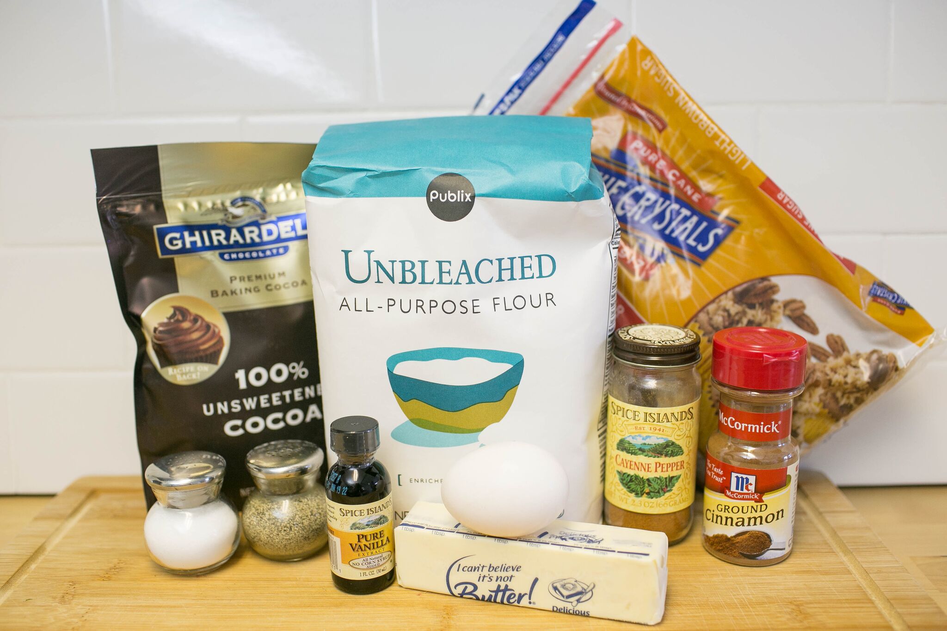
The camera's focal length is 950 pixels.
Query: What gripper opening do I need for the stick of butter (m)? A rough figure will do.
Result: 0.04 metres.
Query: the white bag at pixel (465, 292) how wide
Measure in m. A rough figure will do.
Result: 0.14 metres.
Query: Which is larger in absolute terms, the vanilla extract bottle or the black bag at pixel (214, 296)?
Result: The black bag.
Query: Tell me the width of the vanilla extract bottle in the real world. Measure in m. A rough figure will do.
Result: 0.03 metres.
Query: Tell me the distance from the viewpoint to the white bag at pixel (465, 292). Measure in m. A rough figure will do.
Result: 0.44 metres.
Query: I need the length of the stick of butter. Measure in m. A rough figure will do.
Result: 0.12 metres.
Query: What is the distance between the camera and the black bag at pixel (214, 296) (m)? A rough figure will do.
Result: 0.49 metres.
